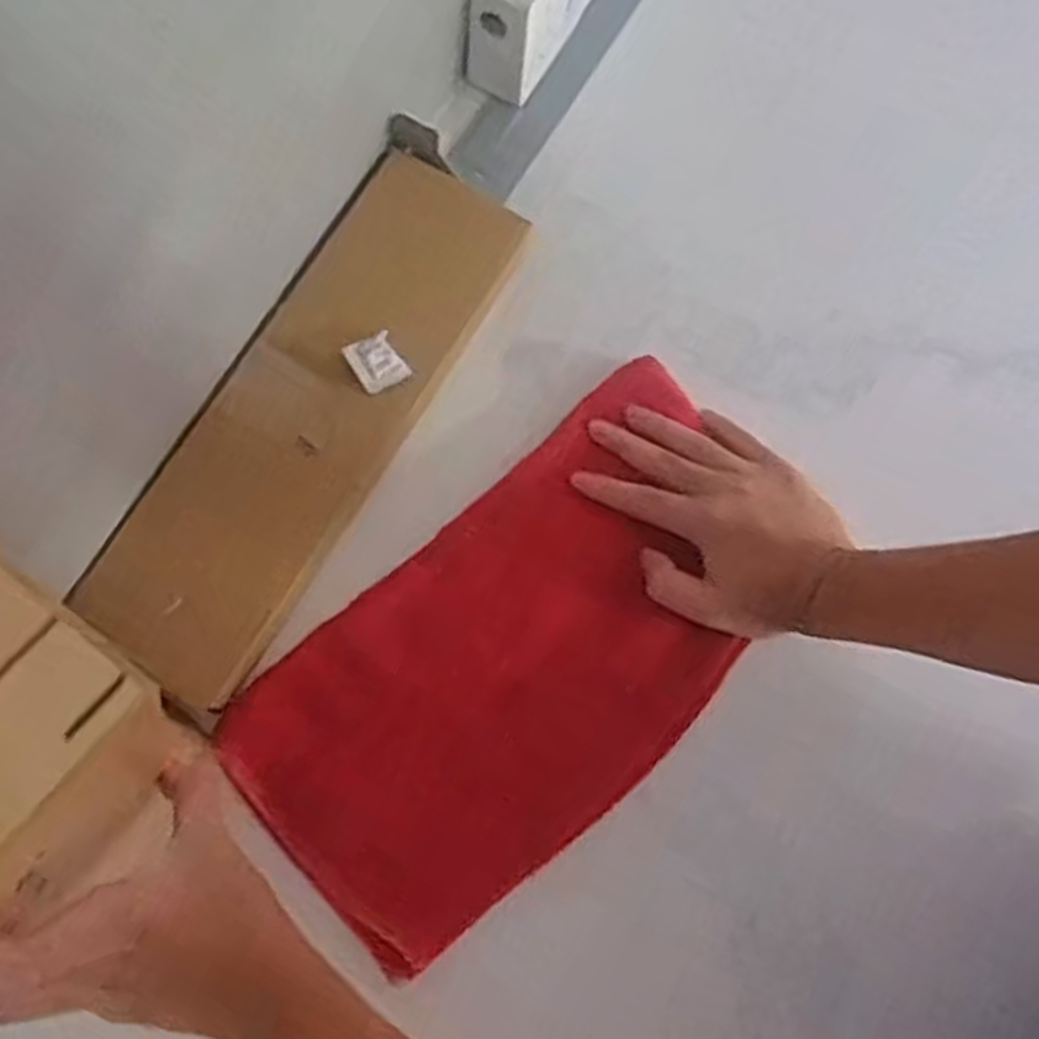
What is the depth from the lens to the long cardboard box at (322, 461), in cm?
56.0
